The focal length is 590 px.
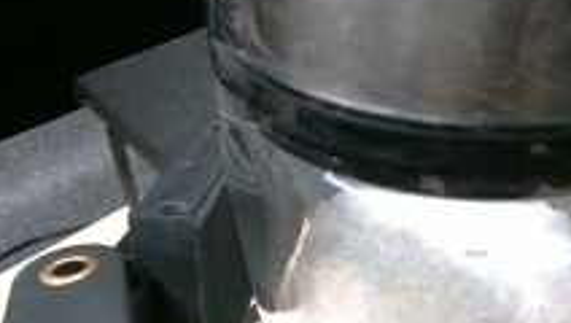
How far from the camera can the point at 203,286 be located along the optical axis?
7.4 cm

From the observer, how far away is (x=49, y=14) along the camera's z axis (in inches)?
49.45

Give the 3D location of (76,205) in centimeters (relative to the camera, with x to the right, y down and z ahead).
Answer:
(-44.7, 9.3, 140.0)

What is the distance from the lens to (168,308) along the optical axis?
0.076m

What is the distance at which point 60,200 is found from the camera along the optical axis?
1414 millimetres

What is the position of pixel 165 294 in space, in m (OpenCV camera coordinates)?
(-0.014, 0.016, 0.075)

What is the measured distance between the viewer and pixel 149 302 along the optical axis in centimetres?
7.3

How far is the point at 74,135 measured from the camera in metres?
1.575

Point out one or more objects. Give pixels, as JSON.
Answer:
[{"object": "silver metal lid", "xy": [486, 57]}]

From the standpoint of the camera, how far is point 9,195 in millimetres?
1428

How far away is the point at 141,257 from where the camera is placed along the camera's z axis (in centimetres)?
7.4
